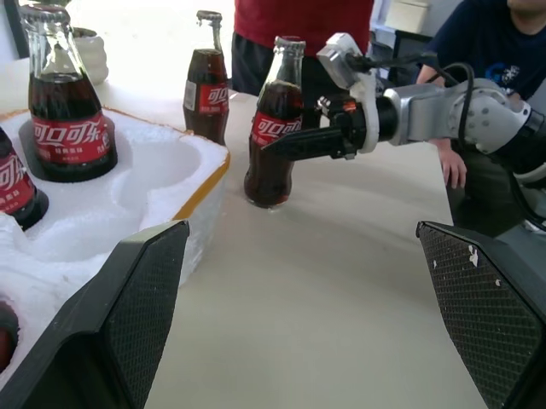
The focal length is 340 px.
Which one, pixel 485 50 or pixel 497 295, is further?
pixel 485 50

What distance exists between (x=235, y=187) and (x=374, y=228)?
0.168 meters

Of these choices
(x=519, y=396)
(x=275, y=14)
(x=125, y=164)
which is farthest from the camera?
(x=275, y=14)

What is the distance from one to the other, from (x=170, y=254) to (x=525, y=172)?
386 mm

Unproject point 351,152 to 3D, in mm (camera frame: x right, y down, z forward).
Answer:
(78, -52, 336)

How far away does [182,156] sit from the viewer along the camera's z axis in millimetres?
273

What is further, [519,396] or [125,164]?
[125,164]

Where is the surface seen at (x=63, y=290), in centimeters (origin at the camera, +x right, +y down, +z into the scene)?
(-9.5, 3.9, 15.2)

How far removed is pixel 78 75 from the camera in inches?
9.50

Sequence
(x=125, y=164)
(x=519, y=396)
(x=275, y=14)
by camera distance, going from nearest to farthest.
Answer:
1. (x=519, y=396)
2. (x=125, y=164)
3. (x=275, y=14)

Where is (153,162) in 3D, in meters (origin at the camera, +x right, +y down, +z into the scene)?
(-0.097, -0.035, 0.274)

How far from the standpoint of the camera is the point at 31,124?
253mm

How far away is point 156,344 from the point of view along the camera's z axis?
0.249 ft

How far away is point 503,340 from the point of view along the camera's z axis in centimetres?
6.5

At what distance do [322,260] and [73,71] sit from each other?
259 millimetres

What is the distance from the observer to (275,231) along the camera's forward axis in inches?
13.94

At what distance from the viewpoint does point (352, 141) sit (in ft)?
1.088

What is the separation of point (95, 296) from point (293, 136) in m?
0.286

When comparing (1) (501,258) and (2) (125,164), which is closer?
(1) (501,258)

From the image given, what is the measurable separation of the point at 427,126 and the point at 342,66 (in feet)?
0.351

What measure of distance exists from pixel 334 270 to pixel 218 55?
261 mm

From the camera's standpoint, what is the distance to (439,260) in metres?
0.089

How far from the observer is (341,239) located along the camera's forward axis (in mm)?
358
